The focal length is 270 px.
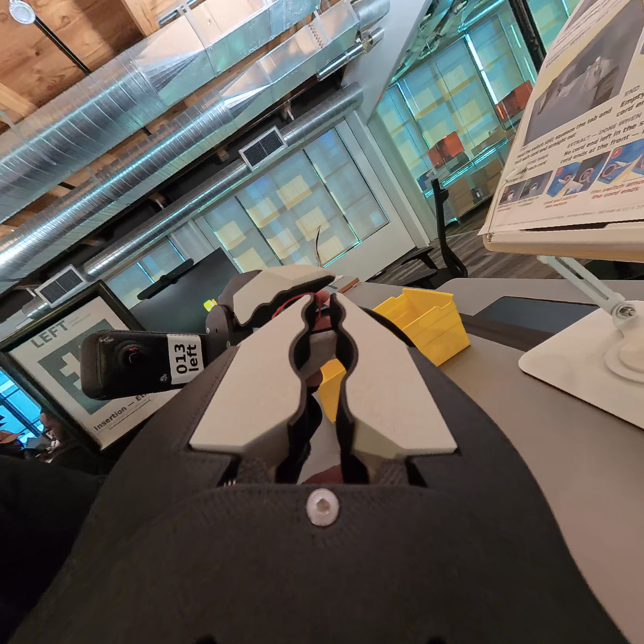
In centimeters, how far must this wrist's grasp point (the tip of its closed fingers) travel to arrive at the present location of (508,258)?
298.1

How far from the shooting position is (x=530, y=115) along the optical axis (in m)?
0.336

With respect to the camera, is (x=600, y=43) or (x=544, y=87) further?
(x=544, y=87)

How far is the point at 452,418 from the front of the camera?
7.1cm

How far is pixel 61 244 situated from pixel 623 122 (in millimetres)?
4313

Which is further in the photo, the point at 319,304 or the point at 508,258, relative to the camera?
the point at 508,258

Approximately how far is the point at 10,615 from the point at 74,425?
43.6 cm

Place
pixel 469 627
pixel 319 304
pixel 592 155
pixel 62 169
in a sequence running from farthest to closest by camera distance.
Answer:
pixel 62 169 > pixel 592 155 > pixel 319 304 > pixel 469 627

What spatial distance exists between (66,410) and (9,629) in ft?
1.472

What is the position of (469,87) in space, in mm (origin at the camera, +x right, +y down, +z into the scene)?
(2580, -4101, 4730)

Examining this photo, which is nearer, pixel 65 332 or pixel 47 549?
pixel 47 549

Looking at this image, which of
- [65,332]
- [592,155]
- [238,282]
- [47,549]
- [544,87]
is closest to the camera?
[238,282]

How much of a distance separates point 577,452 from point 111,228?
5724 mm

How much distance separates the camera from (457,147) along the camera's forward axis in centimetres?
469.6

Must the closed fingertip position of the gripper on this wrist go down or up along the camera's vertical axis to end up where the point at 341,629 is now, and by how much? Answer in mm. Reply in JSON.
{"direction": "down", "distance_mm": 57}

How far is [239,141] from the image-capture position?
4.348 meters

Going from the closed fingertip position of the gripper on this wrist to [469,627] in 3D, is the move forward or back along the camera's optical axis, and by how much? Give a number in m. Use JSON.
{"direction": "back", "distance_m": 0.115}

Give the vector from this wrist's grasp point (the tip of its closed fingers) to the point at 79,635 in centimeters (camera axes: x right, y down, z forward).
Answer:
(-3.3, 5.7, -11.6)

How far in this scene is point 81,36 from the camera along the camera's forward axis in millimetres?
2144

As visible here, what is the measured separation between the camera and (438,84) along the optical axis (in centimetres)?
469.7

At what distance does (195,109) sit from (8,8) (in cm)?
126.2

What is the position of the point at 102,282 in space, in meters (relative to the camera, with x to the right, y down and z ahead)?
(-0.466, -0.083, 0.573)

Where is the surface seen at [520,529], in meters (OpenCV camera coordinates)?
(0.037, 0.039, 0.050)

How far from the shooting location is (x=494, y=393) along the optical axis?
0.361m

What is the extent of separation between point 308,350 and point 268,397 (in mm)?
36

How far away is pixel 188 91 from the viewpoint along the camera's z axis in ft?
7.930

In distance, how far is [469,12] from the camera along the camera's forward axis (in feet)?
13.125
